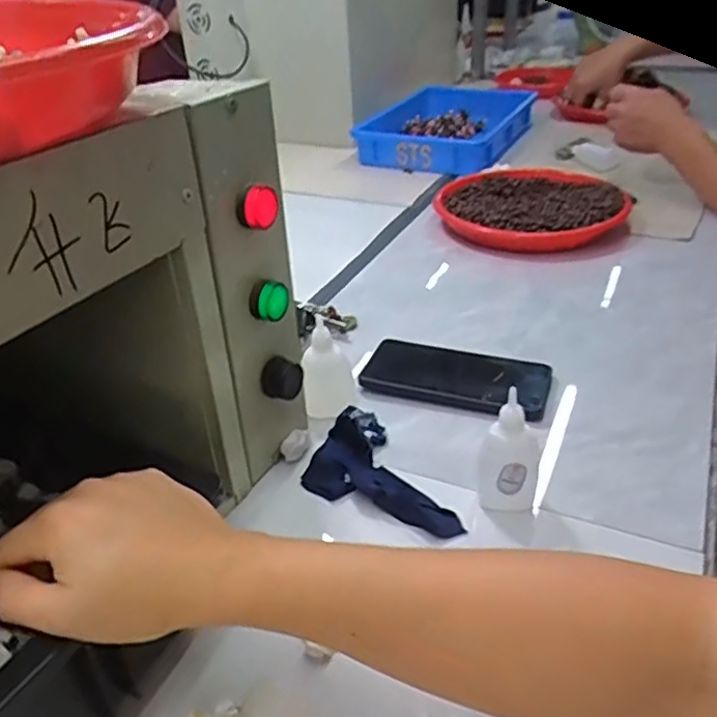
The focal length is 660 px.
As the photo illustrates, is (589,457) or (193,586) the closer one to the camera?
(193,586)

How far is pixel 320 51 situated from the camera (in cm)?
119.3

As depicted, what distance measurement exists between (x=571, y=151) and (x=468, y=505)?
0.937 meters

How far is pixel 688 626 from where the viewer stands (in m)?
0.266

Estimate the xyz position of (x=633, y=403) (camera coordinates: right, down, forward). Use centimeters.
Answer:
(23.8, 3.9, 57.2)

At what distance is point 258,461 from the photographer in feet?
1.672

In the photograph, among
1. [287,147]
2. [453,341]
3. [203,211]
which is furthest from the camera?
[287,147]

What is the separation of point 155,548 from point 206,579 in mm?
27

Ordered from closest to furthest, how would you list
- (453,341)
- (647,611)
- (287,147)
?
(647,611)
(453,341)
(287,147)

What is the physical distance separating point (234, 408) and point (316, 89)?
930 mm

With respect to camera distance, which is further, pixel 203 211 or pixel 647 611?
pixel 203 211

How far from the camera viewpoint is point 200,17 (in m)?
1.228

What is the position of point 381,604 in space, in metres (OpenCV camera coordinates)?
(0.010, 0.107, 0.287)

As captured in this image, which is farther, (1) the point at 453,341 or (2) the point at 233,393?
(1) the point at 453,341

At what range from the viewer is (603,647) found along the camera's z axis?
10.74 inches

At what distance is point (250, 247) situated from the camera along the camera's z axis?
1.459ft

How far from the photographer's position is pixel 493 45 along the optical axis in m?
2.249

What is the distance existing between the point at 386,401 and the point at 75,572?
1.127 ft

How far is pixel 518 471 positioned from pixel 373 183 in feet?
3.014

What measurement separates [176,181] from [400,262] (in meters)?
0.509

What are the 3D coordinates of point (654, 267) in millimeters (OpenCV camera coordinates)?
(363, -111, 811)

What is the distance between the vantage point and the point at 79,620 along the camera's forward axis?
0.278 meters

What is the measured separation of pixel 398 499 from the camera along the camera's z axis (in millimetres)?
478
